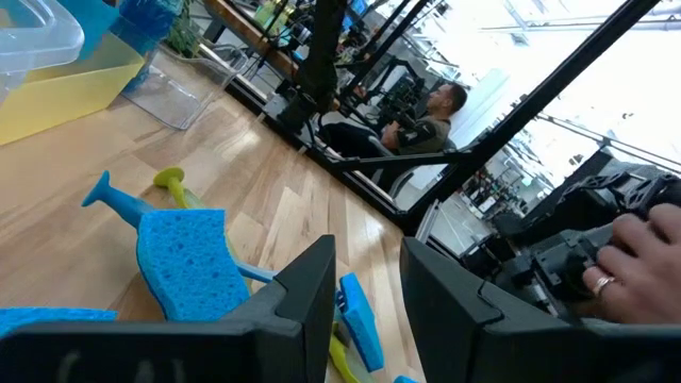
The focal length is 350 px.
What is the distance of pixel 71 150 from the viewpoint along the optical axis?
278 mm

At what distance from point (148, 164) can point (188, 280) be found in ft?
0.497

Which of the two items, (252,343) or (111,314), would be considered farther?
(111,314)

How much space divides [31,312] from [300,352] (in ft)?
0.671

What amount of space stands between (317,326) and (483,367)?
3.2 cm

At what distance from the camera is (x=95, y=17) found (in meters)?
0.344

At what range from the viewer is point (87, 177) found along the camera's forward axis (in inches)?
10.67

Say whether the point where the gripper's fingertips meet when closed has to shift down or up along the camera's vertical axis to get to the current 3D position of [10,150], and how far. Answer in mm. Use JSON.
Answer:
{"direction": "up", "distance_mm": 50}

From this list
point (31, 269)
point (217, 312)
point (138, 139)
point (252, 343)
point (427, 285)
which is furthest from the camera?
point (138, 139)

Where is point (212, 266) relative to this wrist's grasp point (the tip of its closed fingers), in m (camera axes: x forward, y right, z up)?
(0.151, -0.109, -0.036)

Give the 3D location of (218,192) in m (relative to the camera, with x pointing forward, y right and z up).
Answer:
(0.382, -0.138, 0.002)

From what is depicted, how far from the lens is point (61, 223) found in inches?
9.01

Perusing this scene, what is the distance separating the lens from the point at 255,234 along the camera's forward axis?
37.5 cm

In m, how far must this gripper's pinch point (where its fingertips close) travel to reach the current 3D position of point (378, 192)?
0.717

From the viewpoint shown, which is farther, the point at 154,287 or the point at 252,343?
the point at 154,287

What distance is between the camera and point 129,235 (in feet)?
0.854

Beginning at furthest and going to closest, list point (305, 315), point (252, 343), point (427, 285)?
1. point (427, 285)
2. point (305, 315)
3. point (252, 343)

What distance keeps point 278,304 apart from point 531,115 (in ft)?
2.568

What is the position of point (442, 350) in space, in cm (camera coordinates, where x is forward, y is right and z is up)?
(7.5, 2.2, -3.4)

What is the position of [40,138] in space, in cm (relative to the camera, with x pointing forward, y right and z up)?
(26.6, -23.6, 4.3)

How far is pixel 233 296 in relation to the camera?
0.864ft

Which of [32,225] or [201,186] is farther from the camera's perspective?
[201,186]

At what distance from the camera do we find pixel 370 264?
0.548m

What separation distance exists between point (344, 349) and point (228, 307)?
134 mm

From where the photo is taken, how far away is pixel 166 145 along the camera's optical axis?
0.377 metres

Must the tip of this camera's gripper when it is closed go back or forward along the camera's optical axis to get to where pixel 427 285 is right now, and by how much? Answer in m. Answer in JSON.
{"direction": "back", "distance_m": 0.027}

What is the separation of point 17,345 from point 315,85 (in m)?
0.684
